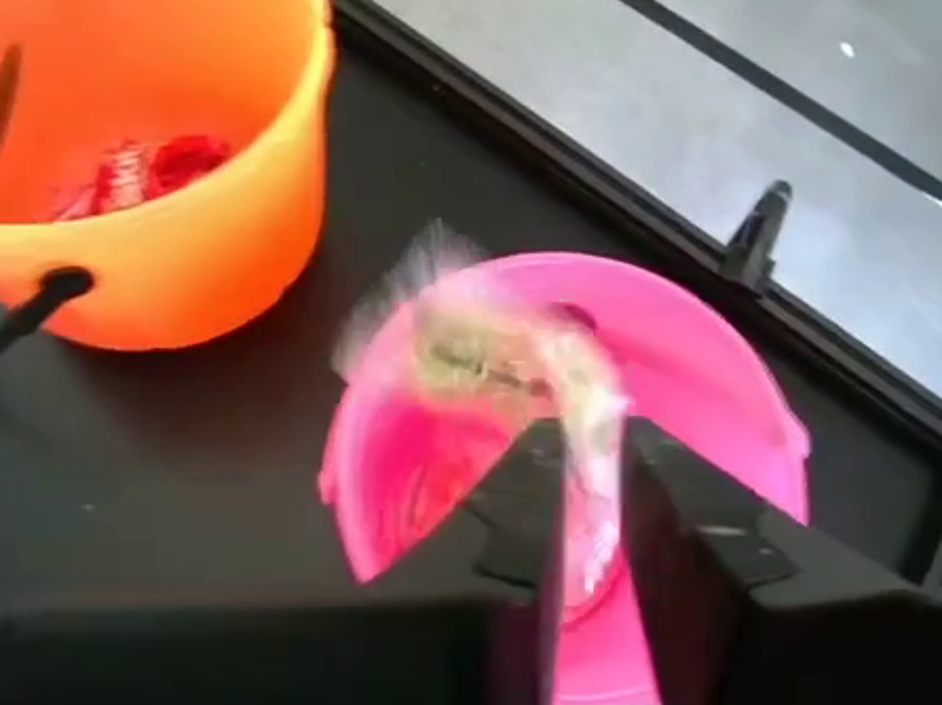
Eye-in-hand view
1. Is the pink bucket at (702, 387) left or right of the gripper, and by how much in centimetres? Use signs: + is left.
-5.3
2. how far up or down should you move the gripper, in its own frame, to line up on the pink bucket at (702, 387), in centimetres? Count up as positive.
-4.7
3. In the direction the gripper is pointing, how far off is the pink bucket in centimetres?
13.1
